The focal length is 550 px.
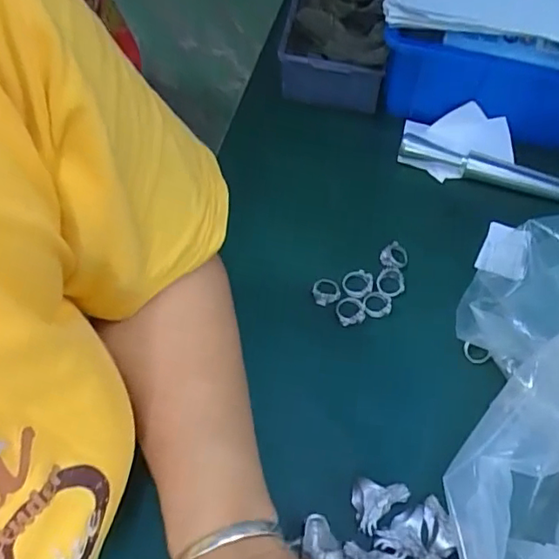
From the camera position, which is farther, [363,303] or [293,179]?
[293,179]

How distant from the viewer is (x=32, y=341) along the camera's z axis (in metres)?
0.20

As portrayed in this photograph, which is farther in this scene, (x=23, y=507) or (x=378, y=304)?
(x=378, y=304)

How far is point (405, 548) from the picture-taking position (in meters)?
0.32

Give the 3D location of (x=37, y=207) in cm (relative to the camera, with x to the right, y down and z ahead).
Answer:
(-8.1, -2.4, 20.4)

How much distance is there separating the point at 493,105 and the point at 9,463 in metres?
0.46

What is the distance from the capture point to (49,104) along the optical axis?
194 mm

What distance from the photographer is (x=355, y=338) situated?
1.389 feet

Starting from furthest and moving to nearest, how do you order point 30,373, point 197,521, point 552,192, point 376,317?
point 552,192
point 376,317
point 197,521
point 30,373

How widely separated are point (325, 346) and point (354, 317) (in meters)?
0.03

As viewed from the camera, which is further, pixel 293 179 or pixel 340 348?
pixel 293 179

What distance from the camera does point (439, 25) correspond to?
1.478 feet

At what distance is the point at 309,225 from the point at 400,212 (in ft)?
0.30

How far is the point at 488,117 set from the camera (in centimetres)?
50.4

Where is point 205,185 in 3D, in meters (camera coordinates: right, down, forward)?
(-0.038, -0.050, 0.309)

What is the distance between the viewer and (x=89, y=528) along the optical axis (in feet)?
0.82

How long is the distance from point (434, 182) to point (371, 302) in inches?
6.12

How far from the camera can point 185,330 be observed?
1.054 ft

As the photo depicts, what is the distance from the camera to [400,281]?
0.43 m

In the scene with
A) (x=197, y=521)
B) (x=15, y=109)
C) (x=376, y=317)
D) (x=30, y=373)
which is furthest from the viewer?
(x=376, y=317)

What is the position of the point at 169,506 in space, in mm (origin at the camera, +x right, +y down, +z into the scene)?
(-52, 111, 272)

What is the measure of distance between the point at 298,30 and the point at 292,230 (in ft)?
0.65

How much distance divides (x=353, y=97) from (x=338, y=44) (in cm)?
5.9
